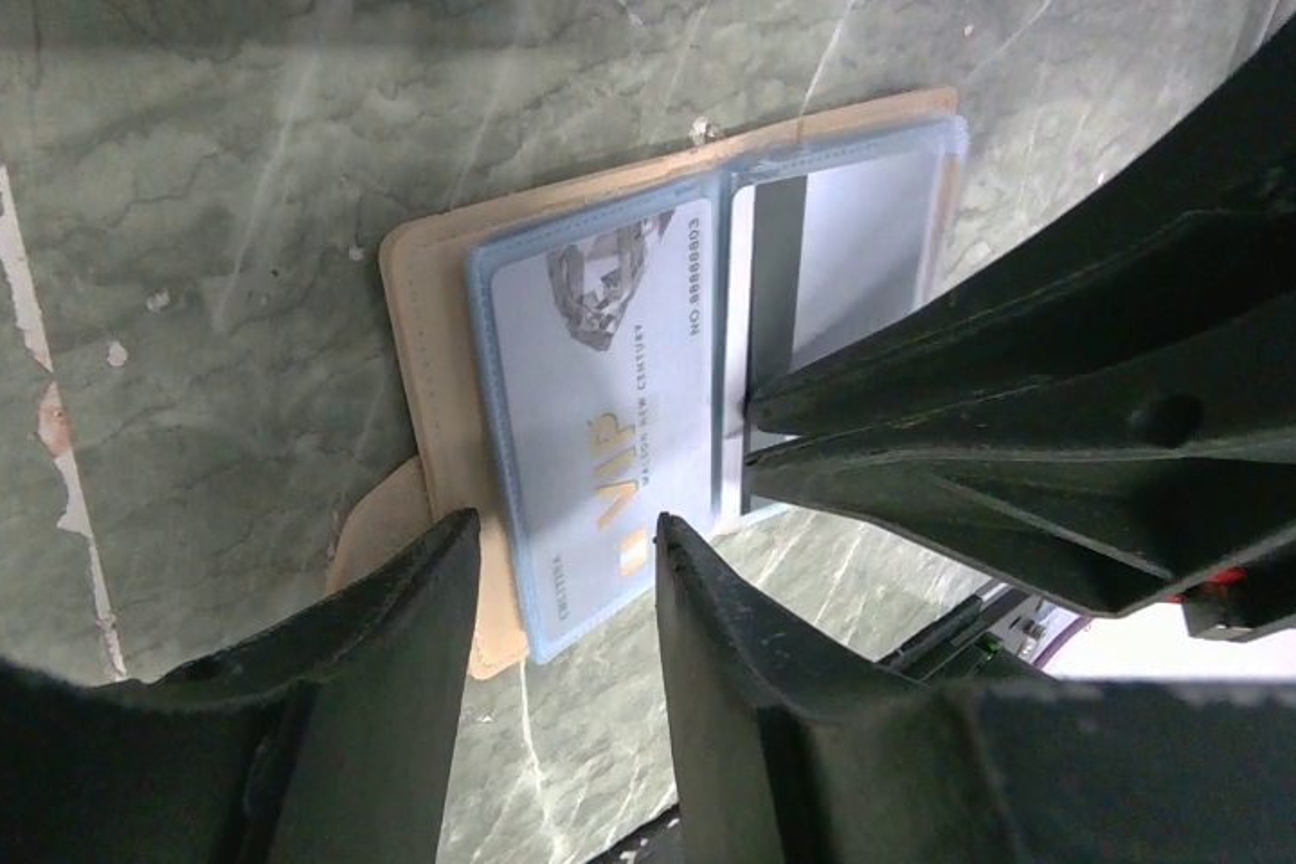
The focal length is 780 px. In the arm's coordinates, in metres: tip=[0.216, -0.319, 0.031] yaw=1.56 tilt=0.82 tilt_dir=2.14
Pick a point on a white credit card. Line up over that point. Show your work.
White credit card: at (596, 310)
Spot straight below the gripper: (539, 510)
Gap right in the image ≈ 0.014 m
Gap up in the image ≈ 0.038 m
Image right, in the arm's axes = (cos(yaw), sin(yaw)) = (cos(1.56), sin(1.56)) = (0.011, 1.000)
Image up, in the arm's axes = (-sin(yaw), cos(yaw)) = (-1.000, 0.011)
Move = gap right × image right + gap up × image up = 0.014 × (0.011, 1.000) + 0.038 × (-1.000, 0.011) = (-0.038, 0.014) m
Goal = tip + move = (0.216, -0.319) + (-0.038, 0.014) = (0.178, -0.305) m
Distance to move = √((-0.038)² + 0.014²) = 0.040 m
Lined up before moving (within 0.02 m)? 0.040 ≥ 0.02, so no
